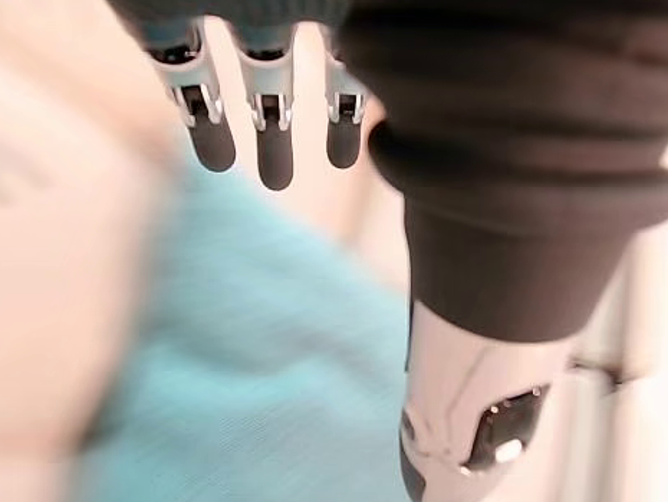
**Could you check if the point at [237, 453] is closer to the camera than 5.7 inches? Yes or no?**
No.

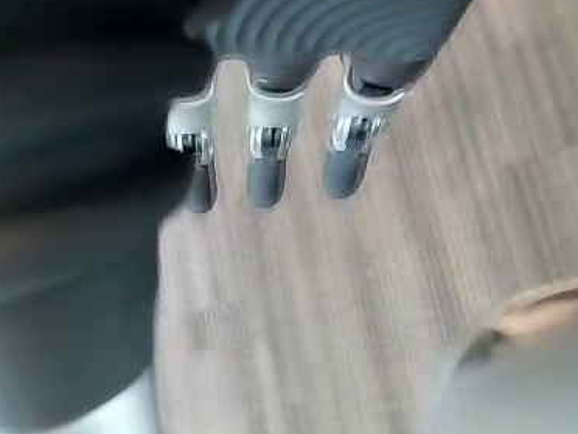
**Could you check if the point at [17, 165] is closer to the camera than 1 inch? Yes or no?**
No.

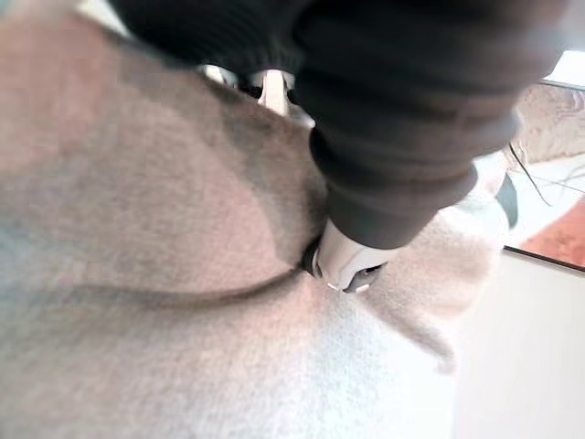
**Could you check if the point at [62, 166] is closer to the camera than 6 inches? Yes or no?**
Yes.

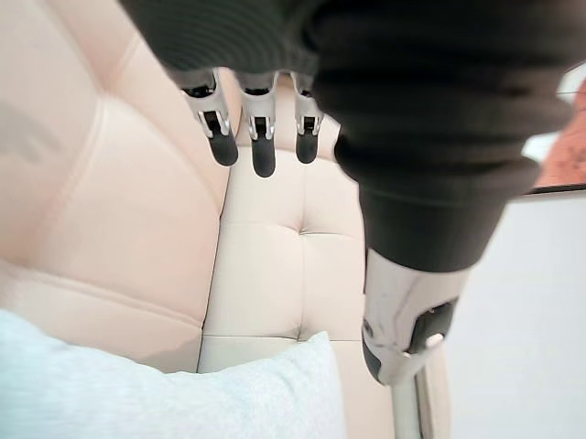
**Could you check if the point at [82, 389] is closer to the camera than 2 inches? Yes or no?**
No.

